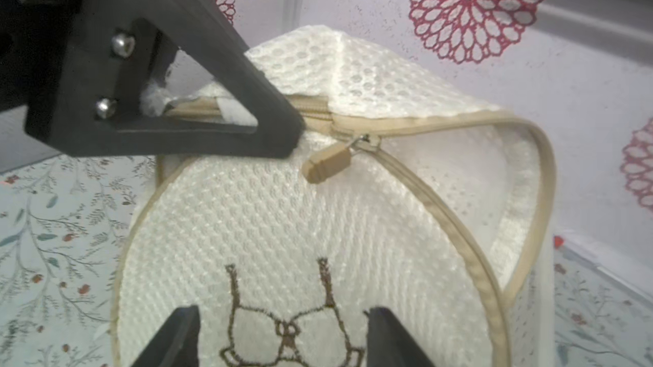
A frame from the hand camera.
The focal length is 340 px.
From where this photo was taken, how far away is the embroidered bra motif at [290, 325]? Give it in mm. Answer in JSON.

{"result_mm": 133}

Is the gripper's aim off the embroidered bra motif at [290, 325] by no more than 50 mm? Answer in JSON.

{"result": true}

